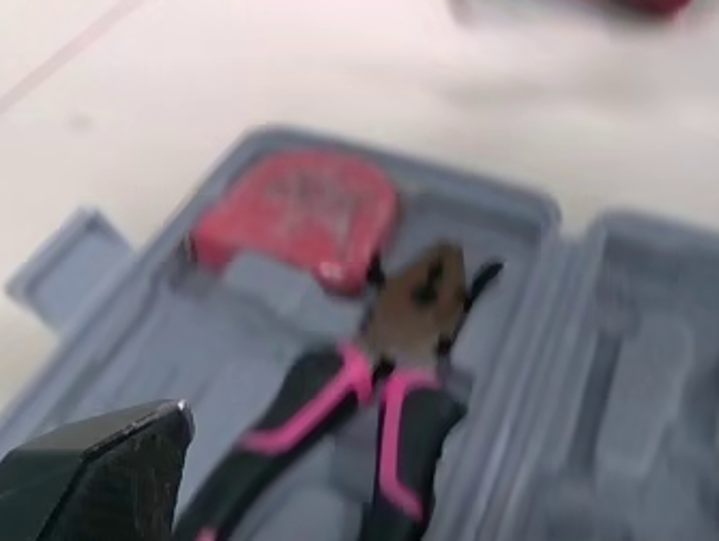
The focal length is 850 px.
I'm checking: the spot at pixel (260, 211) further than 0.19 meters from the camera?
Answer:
Yes.
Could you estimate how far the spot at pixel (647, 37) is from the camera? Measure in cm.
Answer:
41.3 centimeters.
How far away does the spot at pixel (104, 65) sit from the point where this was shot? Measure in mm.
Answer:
387 millimeters.
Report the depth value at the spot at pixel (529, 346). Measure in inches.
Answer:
9.6 inches.
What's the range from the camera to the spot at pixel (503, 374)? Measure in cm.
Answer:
23.4 centimeters.
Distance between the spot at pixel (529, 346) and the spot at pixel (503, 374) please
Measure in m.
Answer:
0.014 meters.
